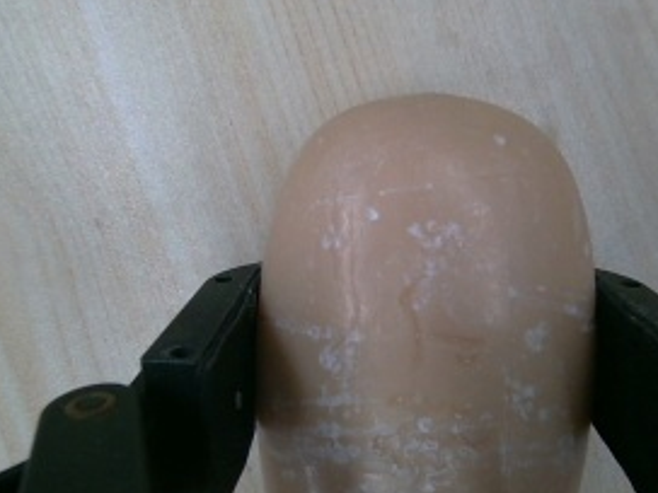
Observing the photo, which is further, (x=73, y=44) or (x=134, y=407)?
(x=73, y=44)

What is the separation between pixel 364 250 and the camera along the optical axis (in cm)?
7.2

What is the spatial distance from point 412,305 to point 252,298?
0.027 metres

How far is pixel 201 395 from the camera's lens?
65 millimetres

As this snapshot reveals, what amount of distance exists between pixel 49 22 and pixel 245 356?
0.085 meters

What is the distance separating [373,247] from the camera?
0.234 feet

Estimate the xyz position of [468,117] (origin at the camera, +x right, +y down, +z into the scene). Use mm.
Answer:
(20, -19, 76)

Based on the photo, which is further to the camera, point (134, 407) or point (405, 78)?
point (405, 78)

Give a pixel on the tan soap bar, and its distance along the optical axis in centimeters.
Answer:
(429, 334), 6.9 centimeters

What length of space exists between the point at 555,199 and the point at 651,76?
0.186 feet

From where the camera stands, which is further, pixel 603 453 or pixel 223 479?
pixel 603 453

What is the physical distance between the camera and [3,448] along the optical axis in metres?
0.116

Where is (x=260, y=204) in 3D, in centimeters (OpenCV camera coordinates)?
(-1.4, -0.9, 11.2)

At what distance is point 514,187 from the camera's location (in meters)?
0.072

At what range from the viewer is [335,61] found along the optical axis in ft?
0.364

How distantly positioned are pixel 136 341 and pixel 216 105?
53 mm

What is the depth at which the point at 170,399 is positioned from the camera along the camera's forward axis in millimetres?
65

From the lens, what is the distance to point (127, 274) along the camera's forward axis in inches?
4.48
